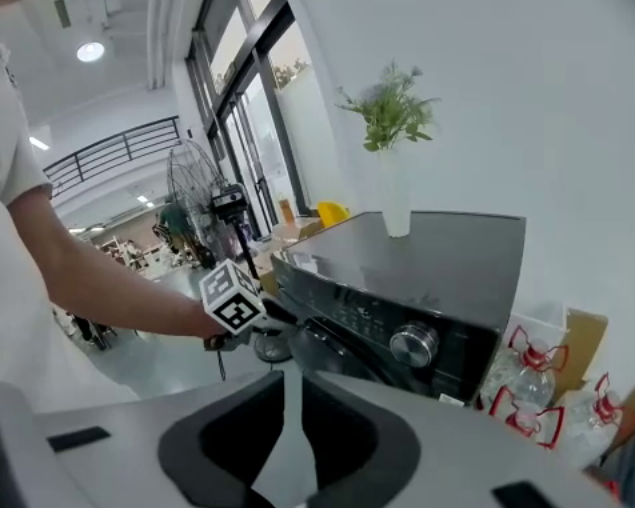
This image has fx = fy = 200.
The camera is separated from point [358, 256] by 0.44 m.
Between point [222, 207] and point [198, 106], the object deeper in the scene is point [198, 106].
Point [234, 250] lies at roughly 3.36 m from the camera.
